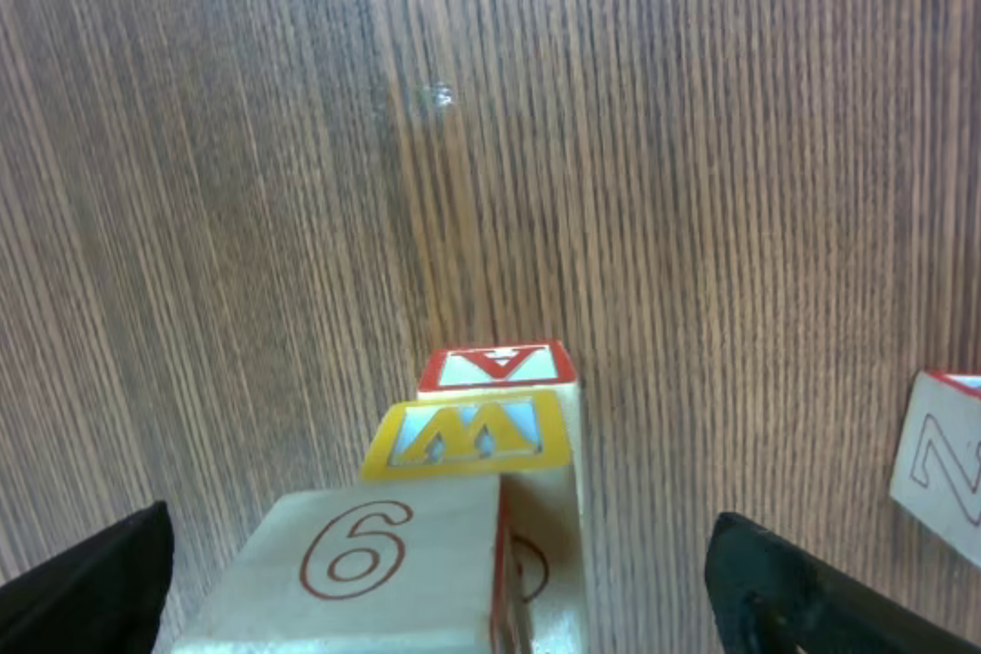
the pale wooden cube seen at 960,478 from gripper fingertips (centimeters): 10
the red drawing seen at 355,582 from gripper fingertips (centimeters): 3
